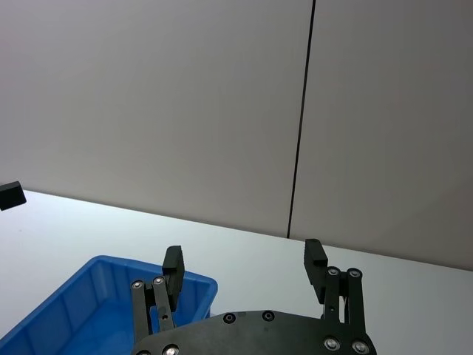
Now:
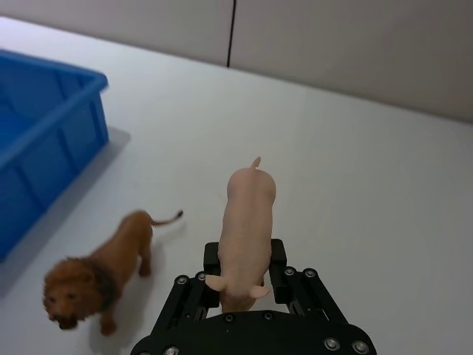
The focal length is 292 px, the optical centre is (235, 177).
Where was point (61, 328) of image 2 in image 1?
out of view
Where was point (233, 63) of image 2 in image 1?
[292, 234]
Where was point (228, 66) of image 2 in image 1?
[288, 236]
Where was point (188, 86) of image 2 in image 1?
[260, 262]
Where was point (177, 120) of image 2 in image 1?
[260, 302]
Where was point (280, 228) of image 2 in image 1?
out of view
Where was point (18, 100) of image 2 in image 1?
hidden
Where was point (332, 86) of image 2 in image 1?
[384, 251]
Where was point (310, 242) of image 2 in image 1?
out of view
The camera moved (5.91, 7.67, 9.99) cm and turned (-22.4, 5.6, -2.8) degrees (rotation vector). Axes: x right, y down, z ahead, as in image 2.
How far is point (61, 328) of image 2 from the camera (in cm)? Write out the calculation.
Same point in image 1: out of view, so can't triangulate
Depth ≈ 13.6 cm
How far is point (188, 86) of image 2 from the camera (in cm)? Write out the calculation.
Same point in image 1: (260, 262)
Lens distortion: small
Without the rotation = (260, 262) rotated by (22.4, -5.6, 2.8) degrees = (229, 146)
Parallax in y = 146 − 86 = 60 px
Pixels from centre = 146 − 177 = -31 px
Depth = (focal length × move down − pixels from centre × move ahead) / parallax = (292 × 7.67 − (-31) × 9.99) / 60 = (2239.64 − (-309.69)) / 60 = 2549.33 / 60 = 42.5 cm
